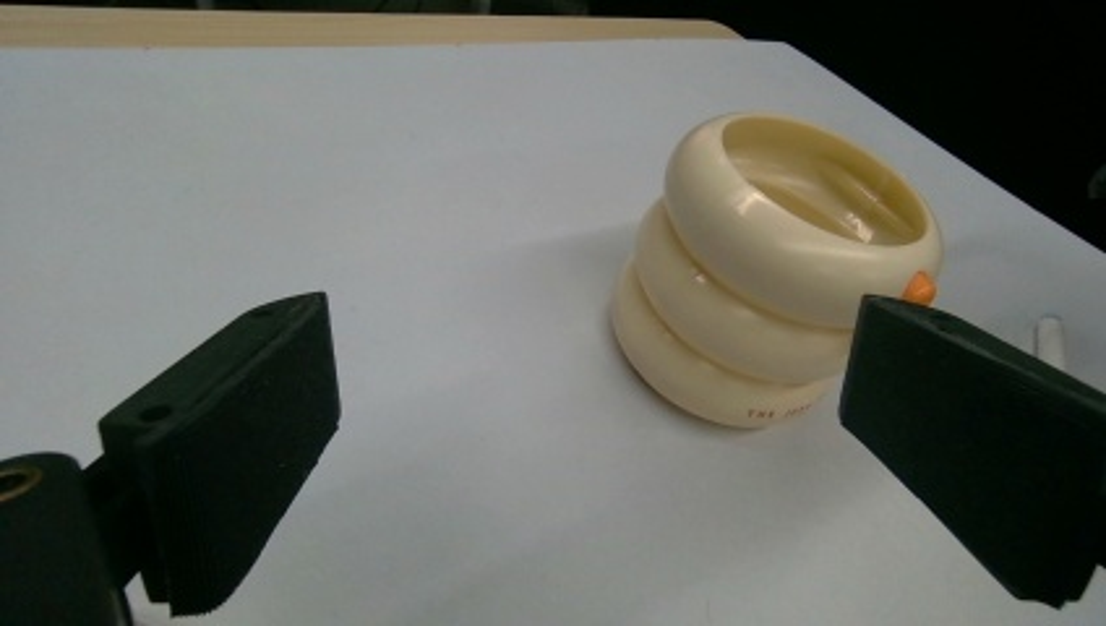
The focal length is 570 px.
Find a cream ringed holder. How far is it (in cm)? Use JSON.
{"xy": [781, 288], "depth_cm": 18.0}
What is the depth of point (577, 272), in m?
0.285
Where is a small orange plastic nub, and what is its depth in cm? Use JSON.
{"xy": [922, 283], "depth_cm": 17.9}
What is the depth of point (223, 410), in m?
0.065
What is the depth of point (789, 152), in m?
0.237
